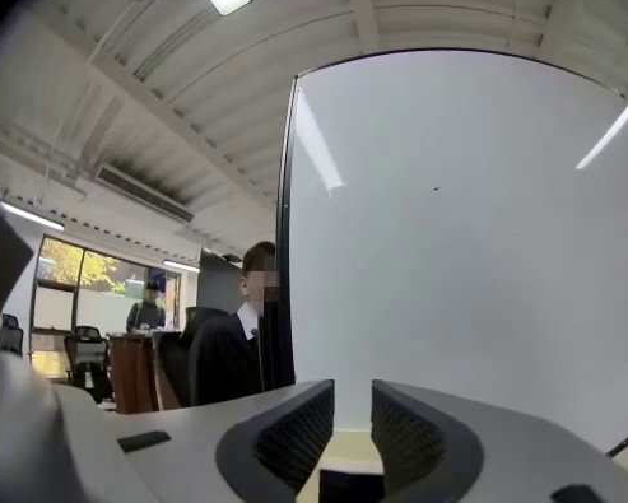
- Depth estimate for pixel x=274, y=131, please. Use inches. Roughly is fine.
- I'd say 67 in.
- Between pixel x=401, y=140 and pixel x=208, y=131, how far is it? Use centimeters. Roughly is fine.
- Best guess: 201 cm.
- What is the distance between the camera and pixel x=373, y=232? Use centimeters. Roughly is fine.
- Close to 21 cm.
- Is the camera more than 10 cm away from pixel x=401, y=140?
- Yes.
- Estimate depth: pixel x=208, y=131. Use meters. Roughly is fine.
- It's 1.62 m away.
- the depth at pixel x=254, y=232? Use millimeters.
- Roughly 3012 mm.
